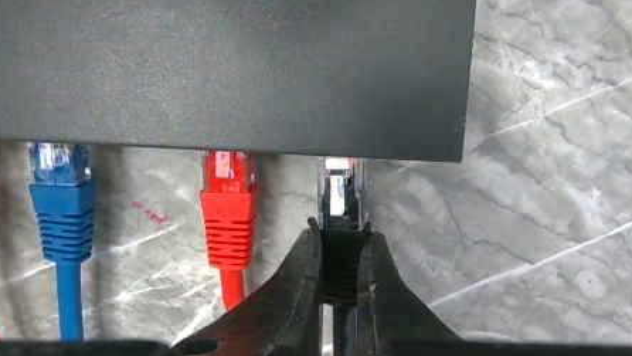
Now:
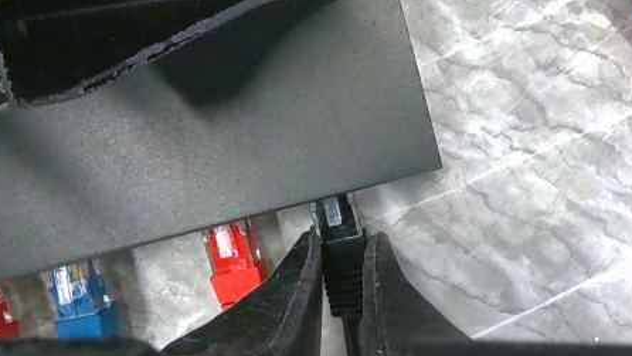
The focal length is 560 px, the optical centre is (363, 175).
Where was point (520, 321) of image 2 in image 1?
[584, 249]
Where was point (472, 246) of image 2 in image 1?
[545, 177]
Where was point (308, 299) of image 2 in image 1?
on the gripper
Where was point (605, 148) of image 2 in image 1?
out of view
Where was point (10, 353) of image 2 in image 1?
on the gripper
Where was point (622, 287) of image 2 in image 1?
out of view
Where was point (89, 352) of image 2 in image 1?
on the gripper
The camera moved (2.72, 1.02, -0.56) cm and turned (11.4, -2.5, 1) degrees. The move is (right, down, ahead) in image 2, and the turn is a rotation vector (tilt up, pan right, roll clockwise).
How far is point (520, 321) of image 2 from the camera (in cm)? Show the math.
Same point in image 1: (584, 249)
Lens distortion: small
Without the rotation = (584, 249) rotated by (-11.4, 2.5, -1) degrees = (627, 365)
Parallax in x = 627 - 520 = 107 px
Pixels from centre = 627 - 363 = 264 px
Depth = (focal length * move right - pixels from centre * move ahead) / parallax = (560 * 2.72 - 264 * (-0.56)) / 107 = (1523.2 - (-147.84)) / 107 = 1671.04 / 107 = 15.6 cm
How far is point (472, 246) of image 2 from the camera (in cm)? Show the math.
Same point in image 1: (545, 177)
Lens distortion: small
Without the rotation = (545, 177) rotated by (-11.4, 2.5, -1) degrees = (578, 287)
Parallax in x = 578 - 472 = 106 px
Pixels from centre = 578 - 363 = 215 px
Depth = (focal length * move right - pixels from centre * move ahead) / parallax = (560 * 2.72 - 215 * (-0.56)) / 106 = (1523.2 - (-120.4)) / 106 = 1643.6 / 106 = 15.5 cm
